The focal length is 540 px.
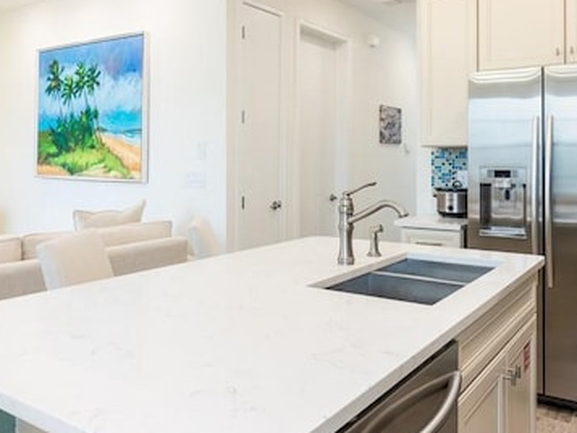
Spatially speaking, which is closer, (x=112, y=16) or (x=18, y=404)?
(x=18, y=404)

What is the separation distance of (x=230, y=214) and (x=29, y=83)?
2964 mm

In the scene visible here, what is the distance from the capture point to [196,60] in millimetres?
3942

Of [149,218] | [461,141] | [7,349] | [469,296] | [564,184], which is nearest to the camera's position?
[7,349]

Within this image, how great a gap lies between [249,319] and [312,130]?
12.1 feet

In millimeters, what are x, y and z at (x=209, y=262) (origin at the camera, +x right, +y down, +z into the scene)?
(-294, 167, 2058)

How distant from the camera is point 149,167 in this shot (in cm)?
433

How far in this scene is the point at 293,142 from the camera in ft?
14.3

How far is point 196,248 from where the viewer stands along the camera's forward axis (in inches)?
142

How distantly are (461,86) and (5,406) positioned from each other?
315 centimetres

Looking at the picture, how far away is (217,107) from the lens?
384 cm

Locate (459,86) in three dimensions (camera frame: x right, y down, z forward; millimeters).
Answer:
(1123, -854, 3397)

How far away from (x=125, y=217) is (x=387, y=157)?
9.66 ft

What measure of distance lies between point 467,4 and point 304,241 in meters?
1.99

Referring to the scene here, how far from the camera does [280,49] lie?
4.18 m

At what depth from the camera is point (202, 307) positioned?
1436 millimetres

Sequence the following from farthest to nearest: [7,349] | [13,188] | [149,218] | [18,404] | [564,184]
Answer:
[13,188] → [149,218] → [564,184] → [7,349] → [18,404]

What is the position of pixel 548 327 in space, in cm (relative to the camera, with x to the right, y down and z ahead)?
(139, 58, 285)

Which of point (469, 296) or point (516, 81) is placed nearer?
point (469, 296)

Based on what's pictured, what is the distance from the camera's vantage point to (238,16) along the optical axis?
381 centimetres

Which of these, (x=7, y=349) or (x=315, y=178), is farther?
(x=315, y=178)

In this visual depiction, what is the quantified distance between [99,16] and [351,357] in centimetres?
451

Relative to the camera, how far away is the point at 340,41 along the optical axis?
4918 mm
